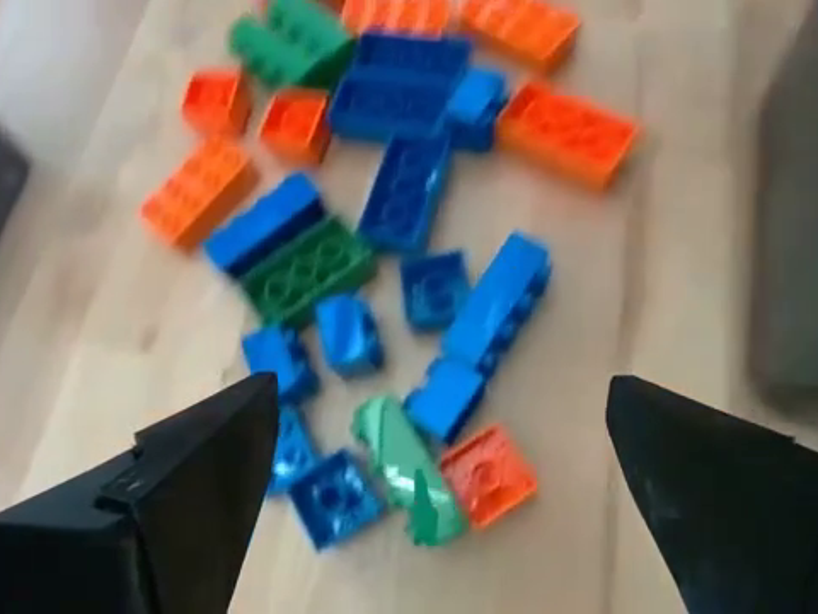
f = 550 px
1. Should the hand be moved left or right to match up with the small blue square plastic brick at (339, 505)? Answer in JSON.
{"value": "left"}
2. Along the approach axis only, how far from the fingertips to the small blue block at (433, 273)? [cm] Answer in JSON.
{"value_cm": 16}
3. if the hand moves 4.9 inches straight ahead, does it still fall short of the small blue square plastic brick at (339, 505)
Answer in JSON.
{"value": false}
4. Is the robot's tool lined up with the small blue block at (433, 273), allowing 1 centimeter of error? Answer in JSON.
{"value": false}
